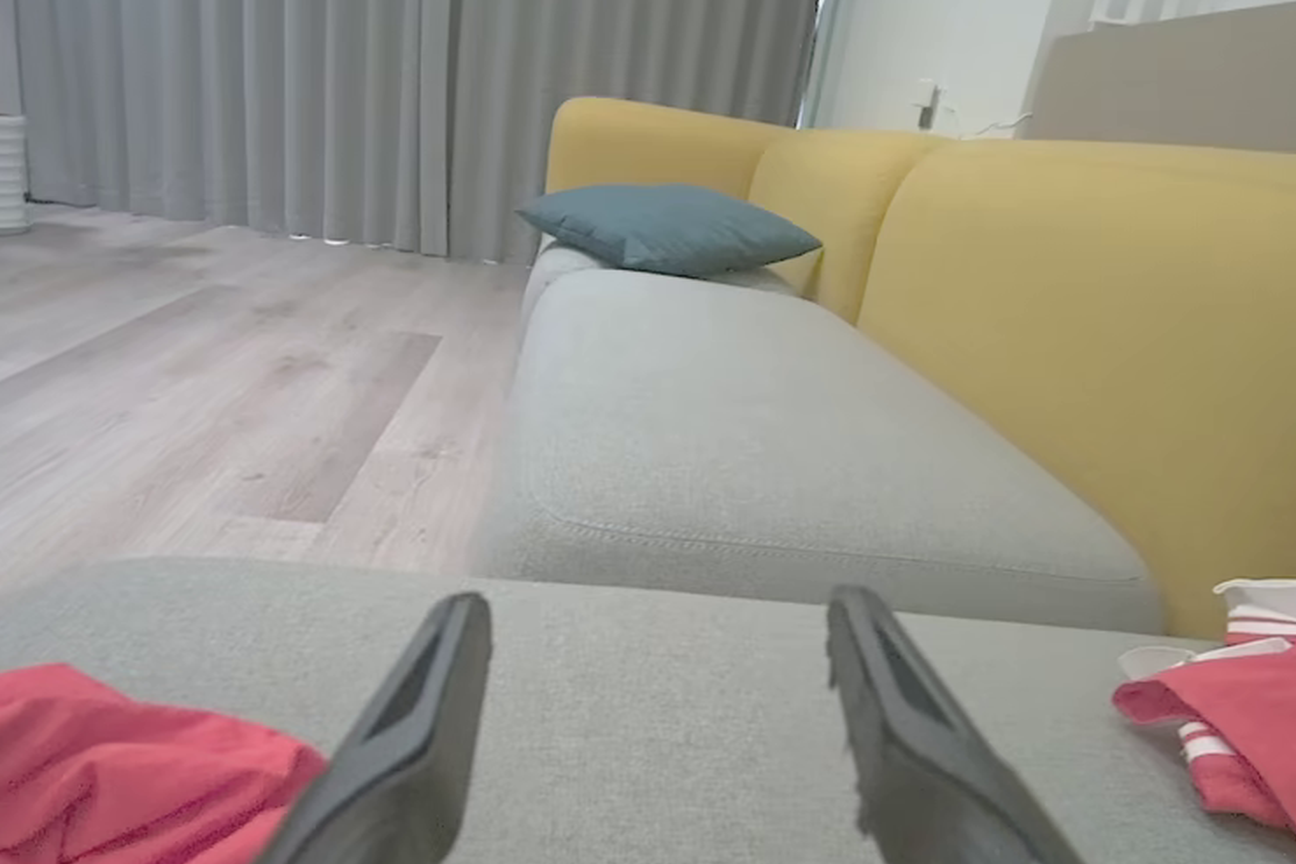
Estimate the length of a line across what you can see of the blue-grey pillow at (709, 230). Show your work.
True span ≈ 54.1 cm
Edge pixels: (541, 230), (802, 230)
Span in pixels = 802 - 541 = 261 px
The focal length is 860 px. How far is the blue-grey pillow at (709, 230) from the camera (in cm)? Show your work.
Distance = focal length × true span / span in pixels = 860 × 54.1 / 261 = 178.3 cm
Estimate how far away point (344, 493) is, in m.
1.359
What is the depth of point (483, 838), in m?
0.279
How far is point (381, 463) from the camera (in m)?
1.485
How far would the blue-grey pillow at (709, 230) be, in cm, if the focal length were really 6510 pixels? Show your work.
Distance = focal length × true span / span in pixels = 6510 × 54.1 / 261 = 1349.4 cm
